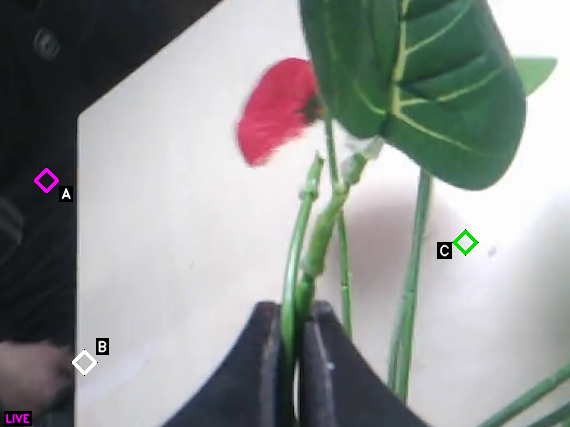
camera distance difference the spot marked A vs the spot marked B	417 mm.
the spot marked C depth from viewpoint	312 mm.
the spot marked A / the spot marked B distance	500 mm.
